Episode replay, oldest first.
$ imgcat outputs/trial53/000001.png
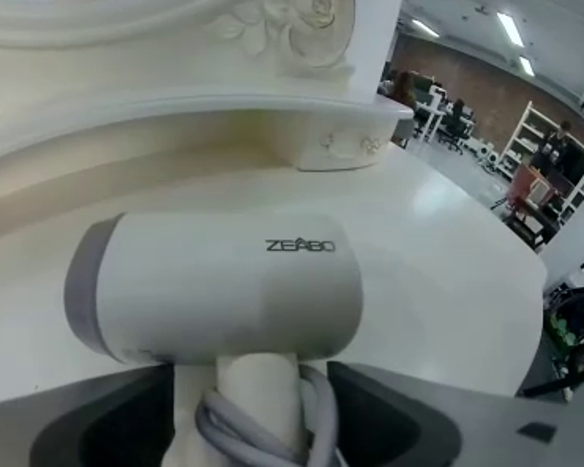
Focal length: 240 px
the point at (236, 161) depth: 29 centimetres
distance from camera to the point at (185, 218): 8 centimetres
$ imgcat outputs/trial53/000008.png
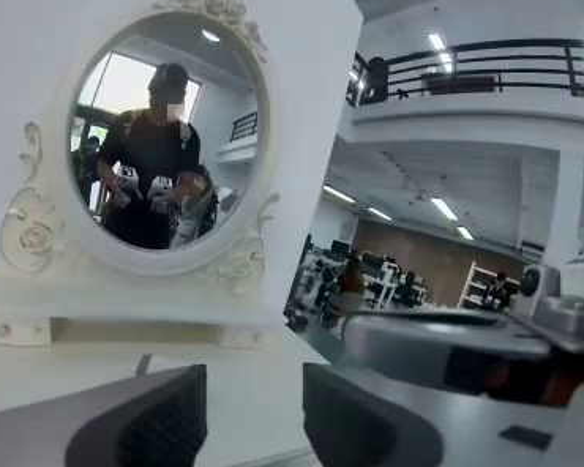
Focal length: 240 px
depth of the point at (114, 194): 43 centimetres
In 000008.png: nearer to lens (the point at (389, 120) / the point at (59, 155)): the point at (59, 155)
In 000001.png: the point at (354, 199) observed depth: 28 centimetres
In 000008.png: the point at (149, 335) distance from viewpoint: 47 centimetres
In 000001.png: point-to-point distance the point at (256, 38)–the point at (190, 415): 36 centimetres
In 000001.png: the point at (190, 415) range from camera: 9 centimetres
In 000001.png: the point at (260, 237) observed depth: 10 centimetres
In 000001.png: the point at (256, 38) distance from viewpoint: 24 centimetres
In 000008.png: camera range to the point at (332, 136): 82 centimetres
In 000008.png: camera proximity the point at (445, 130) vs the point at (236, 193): the point at (236, 193)
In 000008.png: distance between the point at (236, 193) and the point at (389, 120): 272 centimetres
